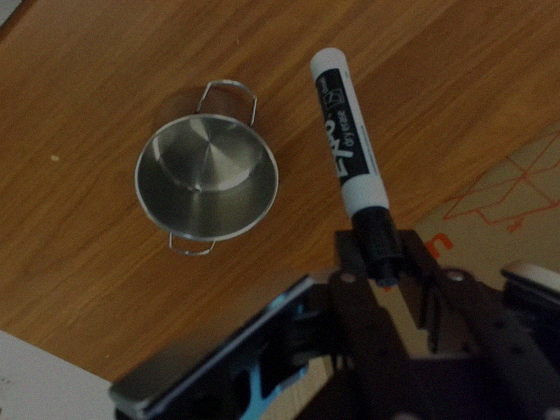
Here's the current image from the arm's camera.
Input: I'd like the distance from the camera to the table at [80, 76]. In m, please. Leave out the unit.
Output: 0.315
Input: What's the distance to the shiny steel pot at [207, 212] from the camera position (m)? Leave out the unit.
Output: 0.344
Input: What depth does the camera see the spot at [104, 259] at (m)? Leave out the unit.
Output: 0.401
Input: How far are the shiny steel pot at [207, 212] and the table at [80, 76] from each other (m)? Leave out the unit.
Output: 0.132
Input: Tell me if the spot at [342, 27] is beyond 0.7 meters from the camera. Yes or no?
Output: no
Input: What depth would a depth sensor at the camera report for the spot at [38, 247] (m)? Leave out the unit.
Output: 0.386
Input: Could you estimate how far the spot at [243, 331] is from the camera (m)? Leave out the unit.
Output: 0.103
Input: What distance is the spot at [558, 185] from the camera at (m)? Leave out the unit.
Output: 0.339
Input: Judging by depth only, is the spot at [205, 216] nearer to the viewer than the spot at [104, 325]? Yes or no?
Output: yes
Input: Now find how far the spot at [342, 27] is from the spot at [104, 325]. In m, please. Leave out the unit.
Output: 0.360
